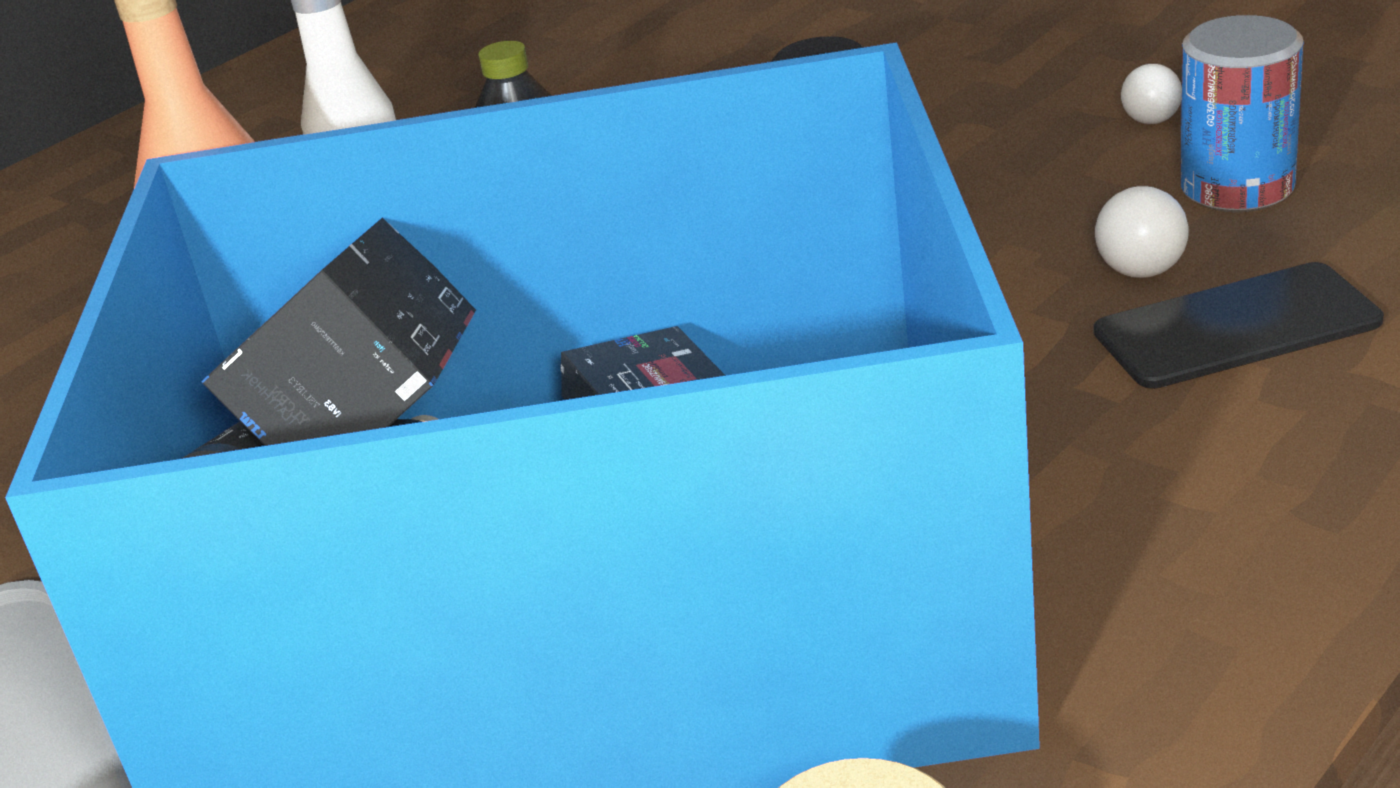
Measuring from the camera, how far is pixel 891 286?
1.02 meters

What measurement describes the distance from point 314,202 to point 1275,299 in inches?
22.26

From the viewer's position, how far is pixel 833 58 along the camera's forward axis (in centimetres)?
94.2

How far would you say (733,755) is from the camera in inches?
31.81

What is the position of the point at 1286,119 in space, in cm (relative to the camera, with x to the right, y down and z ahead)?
(37.5, -17.5, 115.4)

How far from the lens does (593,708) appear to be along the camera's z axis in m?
0.79

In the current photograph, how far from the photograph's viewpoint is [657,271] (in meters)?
1.00

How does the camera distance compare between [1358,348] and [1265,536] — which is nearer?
[1265,536]

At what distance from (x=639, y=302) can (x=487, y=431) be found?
0.32 m

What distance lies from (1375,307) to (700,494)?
20.74 inches

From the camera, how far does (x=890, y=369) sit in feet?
2.30

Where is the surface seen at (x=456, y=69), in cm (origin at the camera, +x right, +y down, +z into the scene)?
(-21.1, -28.2, 156.6)

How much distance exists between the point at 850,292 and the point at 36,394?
56.1 centimetres

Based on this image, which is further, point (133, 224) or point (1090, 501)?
point (1090, 501)

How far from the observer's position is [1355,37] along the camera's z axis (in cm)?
138.1

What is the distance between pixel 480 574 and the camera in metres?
0.74
